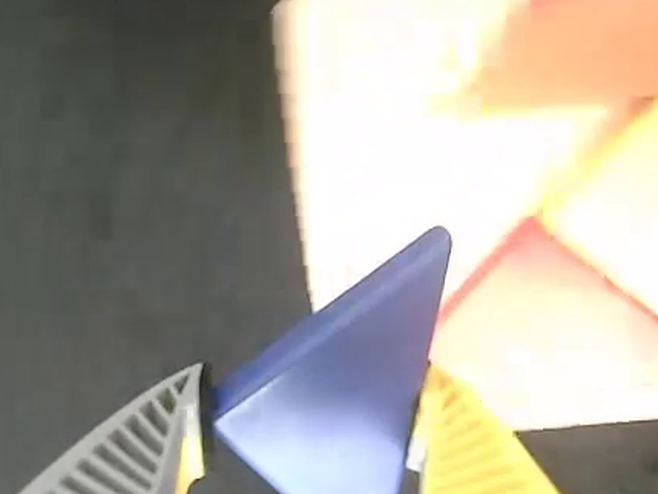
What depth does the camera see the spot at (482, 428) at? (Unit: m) 0.110 metres
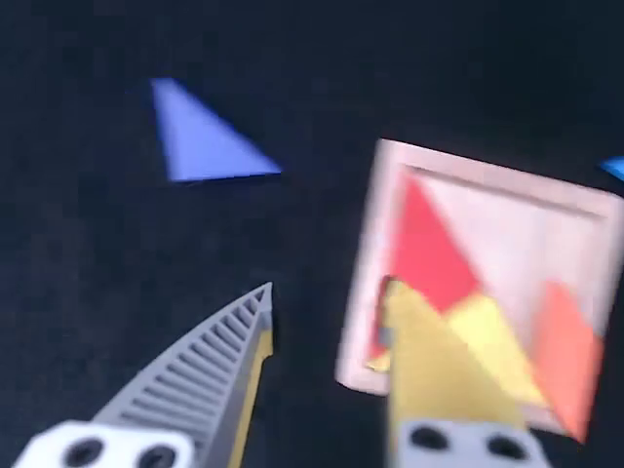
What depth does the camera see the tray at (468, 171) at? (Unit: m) 0.216 metres
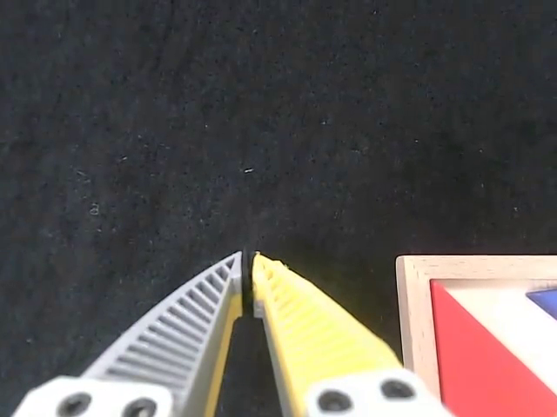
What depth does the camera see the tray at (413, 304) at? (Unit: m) 0.158 metres
